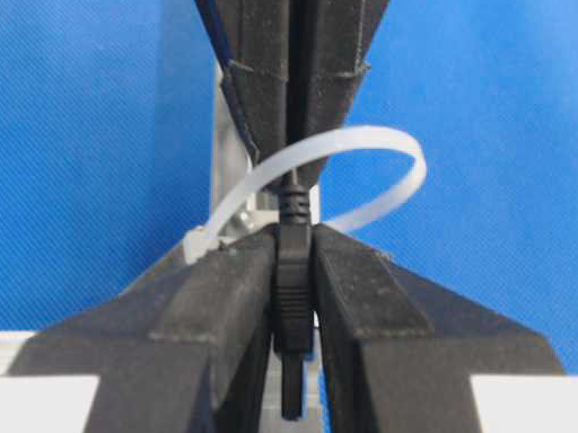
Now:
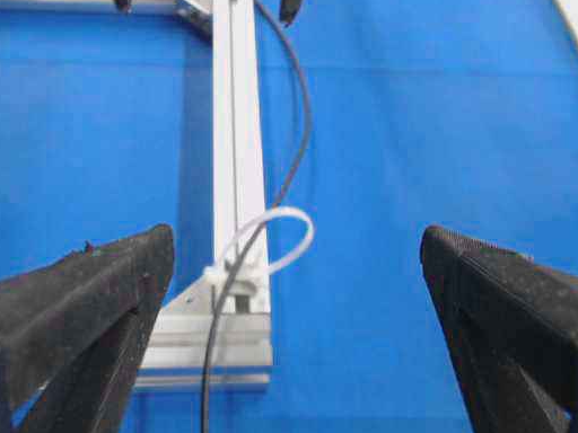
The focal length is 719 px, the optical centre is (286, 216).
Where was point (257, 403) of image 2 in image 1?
out of view
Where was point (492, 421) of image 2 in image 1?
on the gripper
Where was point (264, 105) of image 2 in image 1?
out of view
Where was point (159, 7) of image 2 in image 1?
out of view
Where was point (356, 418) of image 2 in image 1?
out of view
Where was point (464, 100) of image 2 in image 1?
out of view
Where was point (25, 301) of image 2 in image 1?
on the gripper
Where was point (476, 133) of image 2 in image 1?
out of view
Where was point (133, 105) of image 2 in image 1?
out of view
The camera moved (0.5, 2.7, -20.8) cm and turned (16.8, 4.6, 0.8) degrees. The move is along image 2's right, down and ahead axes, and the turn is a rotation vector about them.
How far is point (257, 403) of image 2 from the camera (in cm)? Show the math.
Same point in image 1: out of view, so can't triangulate
Depth by eye ≈ 36.2 cm
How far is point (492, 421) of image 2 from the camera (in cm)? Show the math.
Same point in image 1: it moves with the camera, so can't triangulate
Depth by eye ≈ 11.9 cm
